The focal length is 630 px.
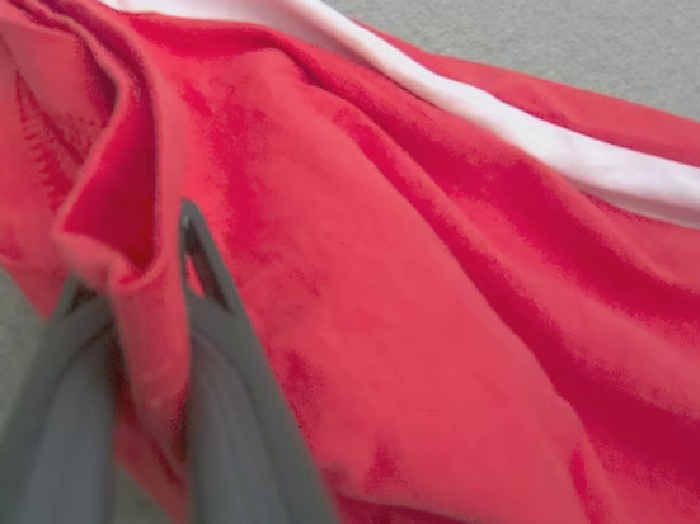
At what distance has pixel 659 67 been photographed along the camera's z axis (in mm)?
289

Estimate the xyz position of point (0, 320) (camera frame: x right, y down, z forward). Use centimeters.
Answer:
(-7.4, 1.4, 12.4)

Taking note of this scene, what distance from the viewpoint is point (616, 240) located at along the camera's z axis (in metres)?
0.214

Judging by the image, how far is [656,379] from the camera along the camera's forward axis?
0.618ft

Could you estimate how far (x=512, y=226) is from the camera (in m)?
0.209

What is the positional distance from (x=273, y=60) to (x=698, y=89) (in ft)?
0.641

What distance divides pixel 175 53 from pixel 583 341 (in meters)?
0.134

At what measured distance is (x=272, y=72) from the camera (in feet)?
0.584

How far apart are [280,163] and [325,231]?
2.3cm

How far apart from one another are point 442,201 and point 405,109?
3.1 cm

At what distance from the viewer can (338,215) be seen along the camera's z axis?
15.6 cm

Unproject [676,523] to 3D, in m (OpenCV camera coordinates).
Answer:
(0.076, 0.062, 0.185)

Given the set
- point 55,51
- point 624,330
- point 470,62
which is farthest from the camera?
point 470,62

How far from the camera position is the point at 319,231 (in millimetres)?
152

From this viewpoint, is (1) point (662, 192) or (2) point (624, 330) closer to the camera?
(2) point (624, 330)

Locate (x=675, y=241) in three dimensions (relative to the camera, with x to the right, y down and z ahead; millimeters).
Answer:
(100, -8, 232)

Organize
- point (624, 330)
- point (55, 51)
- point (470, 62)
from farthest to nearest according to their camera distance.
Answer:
1. point (470, 62)
2. point (624, 330)
3. point (55, 51)

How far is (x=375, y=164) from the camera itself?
0.612ft

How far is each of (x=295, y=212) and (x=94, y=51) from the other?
6.3 centimetres

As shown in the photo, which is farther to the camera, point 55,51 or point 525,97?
point 525,97

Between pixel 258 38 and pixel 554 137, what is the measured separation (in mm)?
102

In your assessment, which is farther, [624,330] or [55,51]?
[624,330]

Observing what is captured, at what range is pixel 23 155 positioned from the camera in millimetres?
134
